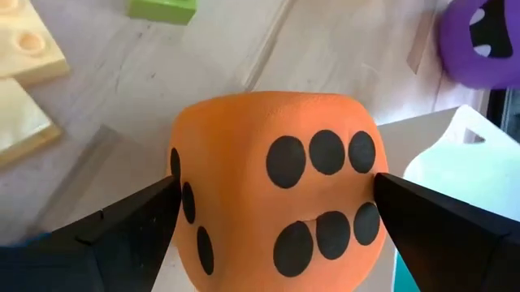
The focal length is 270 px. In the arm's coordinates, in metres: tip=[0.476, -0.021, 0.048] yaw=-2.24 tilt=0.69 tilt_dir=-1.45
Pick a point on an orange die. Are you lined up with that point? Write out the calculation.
Orange die: at (272, 186)
Where the gripper would land if lowered straight down: (284, 189)
Offset right in the picture ~ -0.020 m
Offset up in the picture ~ 0.002 m
Picture right, in the arm's axes = (cos(yaw), sin(yaw)) = (cos(-2.24), sin(-2.24)) = (-0.620, -0.784)
Picture up, in the arm's axes = (-sin(yaw), cos(yaw)) = (0.784, -0.620)
Move = offset right * picture right + offset up * picture up = -0.020 * (-0.620, -0.784) + 0.002 * (0.784, -0.620) = (0.014, 0.014) m
New position = tip + move = (0.476, -0.021) + (0.014, 0.014) = (0.490, -0.007) m
Length of the move = sqrt(0.014**2 + 0.014**2) = 0.01980 m
Lined up (within 0.02 m)? 0.01980 < 0.02, so yes
